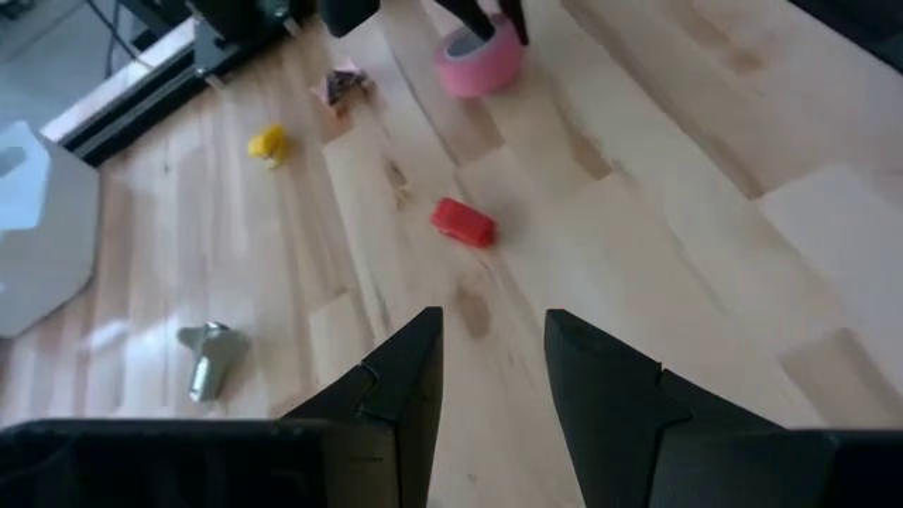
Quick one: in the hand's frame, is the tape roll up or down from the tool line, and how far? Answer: Up: 2.9 inches.
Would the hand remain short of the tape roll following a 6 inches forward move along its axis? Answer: Yes.
